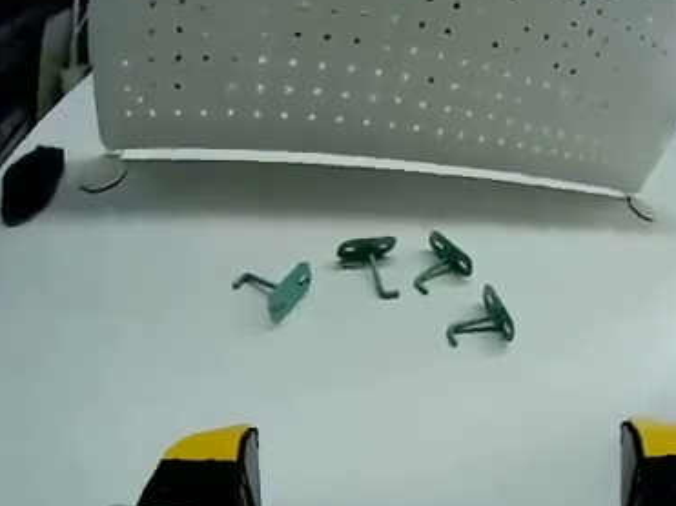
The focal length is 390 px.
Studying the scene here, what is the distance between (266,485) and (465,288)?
199 mm

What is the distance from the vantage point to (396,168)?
0.393 meters

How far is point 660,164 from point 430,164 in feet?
2.338

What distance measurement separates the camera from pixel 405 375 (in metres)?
0.221

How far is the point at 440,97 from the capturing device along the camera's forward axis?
340 mm

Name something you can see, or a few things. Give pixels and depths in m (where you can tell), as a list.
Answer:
- round white table (86, 403)
- white perforated mounting plate (398, 2): 0.272 m

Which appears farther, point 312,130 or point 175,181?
point 312,130

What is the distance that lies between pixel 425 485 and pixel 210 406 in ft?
0.395

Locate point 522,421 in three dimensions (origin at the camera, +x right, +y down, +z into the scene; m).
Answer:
(0.107, 0.106, 0.201)

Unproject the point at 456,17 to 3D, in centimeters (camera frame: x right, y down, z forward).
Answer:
(9.2, -20.9, 28.3)

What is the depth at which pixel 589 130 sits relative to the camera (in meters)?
0.375

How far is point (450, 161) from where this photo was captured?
1.294 ft

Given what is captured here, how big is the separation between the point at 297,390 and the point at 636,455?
0.566 ft

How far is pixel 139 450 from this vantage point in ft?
0.541

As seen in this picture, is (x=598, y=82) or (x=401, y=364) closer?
(x=401, y=364)

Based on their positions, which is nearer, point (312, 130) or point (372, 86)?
point (372, 86)

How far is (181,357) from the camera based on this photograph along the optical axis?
21.1 centimetres

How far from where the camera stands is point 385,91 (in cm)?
33.3
